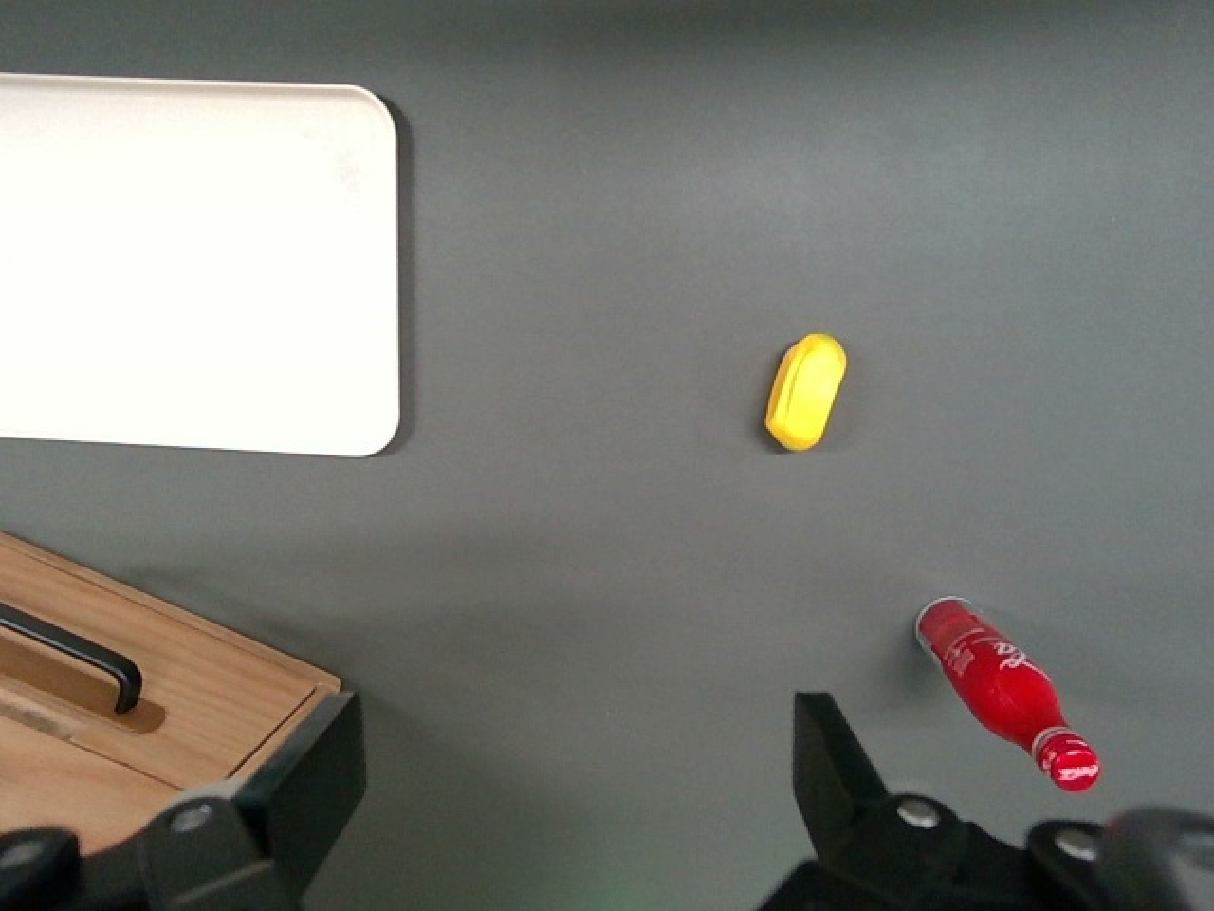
1. Is the bottle more than 63 millimetres in width? Yes or no?
No.
2. Let me know the depth of the bottle.
442 millimetres.
